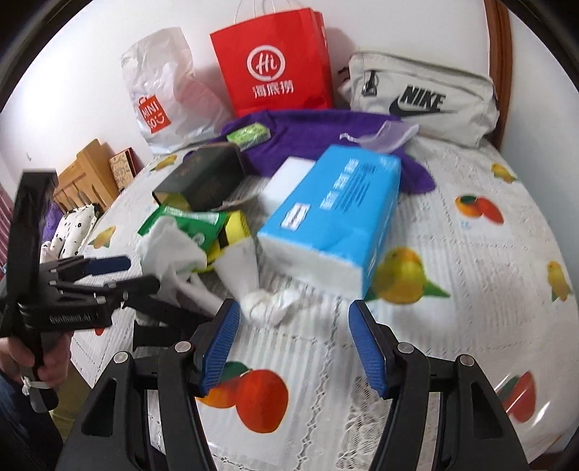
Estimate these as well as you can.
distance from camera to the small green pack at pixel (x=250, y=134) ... 382 mm.
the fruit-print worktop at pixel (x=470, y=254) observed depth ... 184 mm.
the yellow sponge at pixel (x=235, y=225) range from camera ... 228 mm.
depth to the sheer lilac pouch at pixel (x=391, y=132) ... 296 mm.
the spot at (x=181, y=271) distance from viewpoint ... 189 mm.
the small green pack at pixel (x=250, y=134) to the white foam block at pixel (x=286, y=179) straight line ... 204 mm.
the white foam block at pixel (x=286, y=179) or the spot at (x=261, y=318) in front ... The spot at (x=261, y=318).
